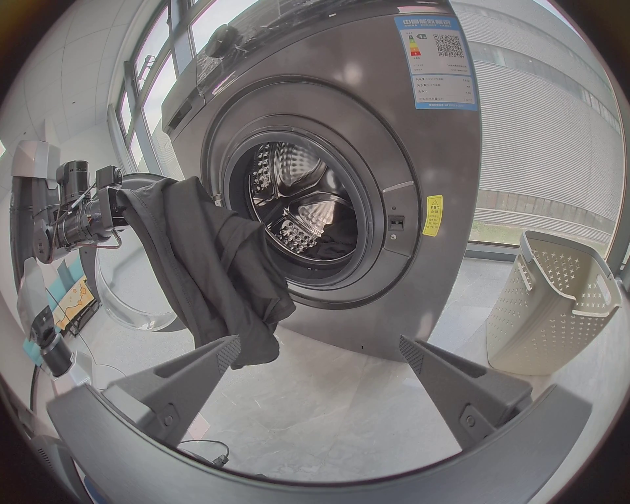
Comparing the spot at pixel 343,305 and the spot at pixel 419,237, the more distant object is the spot at pixel 343,305.
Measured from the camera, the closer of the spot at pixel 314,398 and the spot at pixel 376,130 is the spot at pixel 376,130.
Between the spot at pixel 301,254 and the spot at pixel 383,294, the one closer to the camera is the spot at pixel 383,294.
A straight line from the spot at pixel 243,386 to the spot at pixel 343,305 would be 46.9 cm long.
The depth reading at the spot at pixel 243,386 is 46.4 cm.
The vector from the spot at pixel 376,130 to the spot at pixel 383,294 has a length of 25.8 cm.
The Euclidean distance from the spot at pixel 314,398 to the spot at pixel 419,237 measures 51.6 cm.
